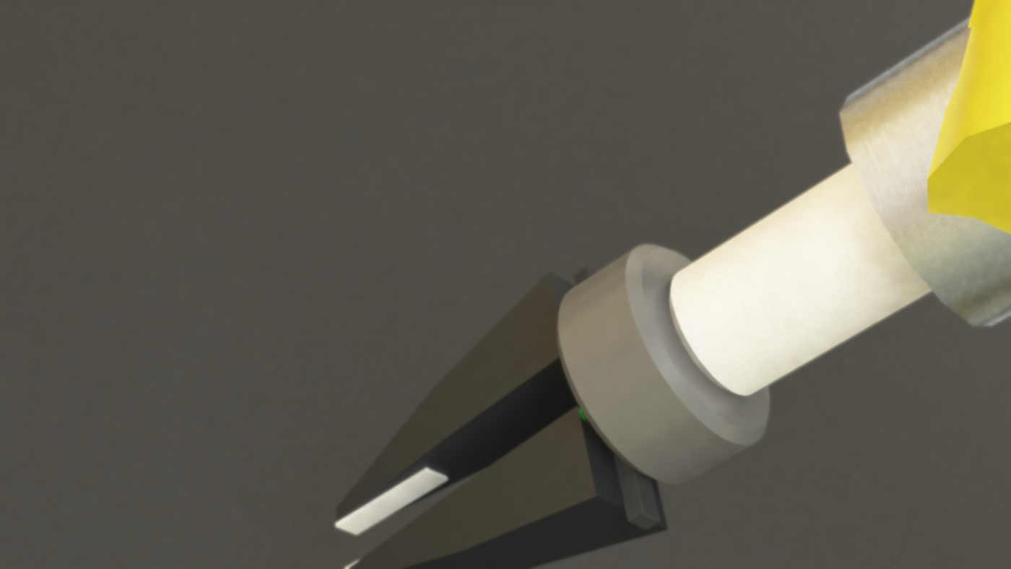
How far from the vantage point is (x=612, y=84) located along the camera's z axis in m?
0.828

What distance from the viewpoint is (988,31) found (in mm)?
427

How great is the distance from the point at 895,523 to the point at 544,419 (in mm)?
233

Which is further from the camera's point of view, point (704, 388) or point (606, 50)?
point (606, 50)

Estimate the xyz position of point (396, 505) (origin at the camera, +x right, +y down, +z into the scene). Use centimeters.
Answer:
(-3.6, 7.2, 57.3)

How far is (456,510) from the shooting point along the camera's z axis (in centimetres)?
53.3

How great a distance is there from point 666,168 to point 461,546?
0.321 meters

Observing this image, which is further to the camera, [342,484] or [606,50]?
[606,50]

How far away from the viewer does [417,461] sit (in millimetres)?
557

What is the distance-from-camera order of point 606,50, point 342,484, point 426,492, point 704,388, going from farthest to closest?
point 606,50, point 342,484, point 426,492, point 704,388

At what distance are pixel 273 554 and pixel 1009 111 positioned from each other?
0.407 metres

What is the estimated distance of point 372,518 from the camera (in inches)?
22.74

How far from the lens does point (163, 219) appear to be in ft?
2.607

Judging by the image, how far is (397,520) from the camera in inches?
28.47

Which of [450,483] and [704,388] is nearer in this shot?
[704,388]

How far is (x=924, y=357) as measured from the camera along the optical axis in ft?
2.483

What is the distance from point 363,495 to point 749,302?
0.159 m

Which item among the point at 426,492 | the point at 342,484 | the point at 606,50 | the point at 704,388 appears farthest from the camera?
the point at 606,50

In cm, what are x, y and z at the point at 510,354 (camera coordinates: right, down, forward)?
(0.2, 2.1, 53.9)

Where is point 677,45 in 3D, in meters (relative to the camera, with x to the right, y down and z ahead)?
(0.082, -0.114, 0.839)

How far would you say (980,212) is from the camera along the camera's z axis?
16.98 inches
